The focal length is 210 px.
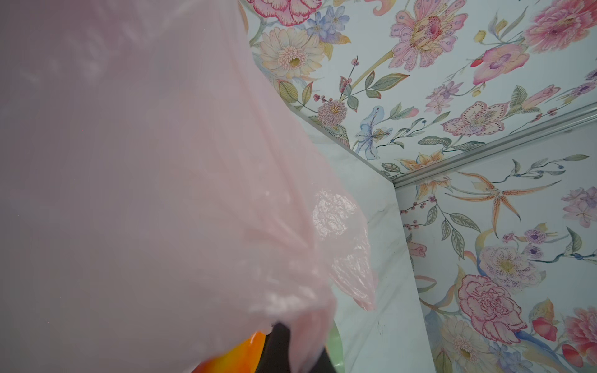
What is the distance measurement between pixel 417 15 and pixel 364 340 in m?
0.60

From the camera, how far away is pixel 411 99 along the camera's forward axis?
0.56m

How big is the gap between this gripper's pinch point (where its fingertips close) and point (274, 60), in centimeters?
47.7

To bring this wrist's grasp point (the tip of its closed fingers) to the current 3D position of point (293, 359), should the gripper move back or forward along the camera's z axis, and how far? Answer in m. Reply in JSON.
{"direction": "back", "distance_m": 0.035}

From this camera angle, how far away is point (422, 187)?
2.692 feet

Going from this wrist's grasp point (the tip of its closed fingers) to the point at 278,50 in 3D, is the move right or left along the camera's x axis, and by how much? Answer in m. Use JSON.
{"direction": "left", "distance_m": 0.035}

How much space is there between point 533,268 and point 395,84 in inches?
22.88

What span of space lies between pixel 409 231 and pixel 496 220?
0.25 meters

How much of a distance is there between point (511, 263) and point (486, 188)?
215 mm

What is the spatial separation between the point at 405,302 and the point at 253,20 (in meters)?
0.74

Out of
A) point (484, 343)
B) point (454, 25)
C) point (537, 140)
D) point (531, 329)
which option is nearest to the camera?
point (454, 25)

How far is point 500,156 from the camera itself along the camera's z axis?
0.67 metres

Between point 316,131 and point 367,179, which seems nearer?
point 316,131

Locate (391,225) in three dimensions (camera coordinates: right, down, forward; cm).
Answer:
(31.9, 13.7, 69.1)

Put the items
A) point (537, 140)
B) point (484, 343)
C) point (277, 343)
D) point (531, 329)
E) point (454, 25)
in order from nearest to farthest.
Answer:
point (277, 343)
point (454, 25)
point (531, 329)
point (484, 343)
point (537, 140)

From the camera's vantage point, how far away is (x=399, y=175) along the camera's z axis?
2.828 ft

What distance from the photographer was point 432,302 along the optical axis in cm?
68.9

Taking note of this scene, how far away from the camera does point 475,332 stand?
0.59 meters

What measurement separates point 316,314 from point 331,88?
0.52 metres

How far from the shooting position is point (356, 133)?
66.9cm

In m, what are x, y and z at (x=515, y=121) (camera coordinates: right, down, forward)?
(0.637, -0.162, 0.604)

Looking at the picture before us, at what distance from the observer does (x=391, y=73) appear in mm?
499

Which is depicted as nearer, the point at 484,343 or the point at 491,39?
the point at 491,39

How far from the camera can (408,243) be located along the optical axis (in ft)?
2.61

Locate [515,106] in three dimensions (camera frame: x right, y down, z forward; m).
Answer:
(0.596, -0.189, 0.564)

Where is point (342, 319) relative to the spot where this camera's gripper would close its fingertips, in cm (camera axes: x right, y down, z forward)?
(9.1, 19.6, 30.5)

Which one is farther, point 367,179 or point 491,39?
point 367,179
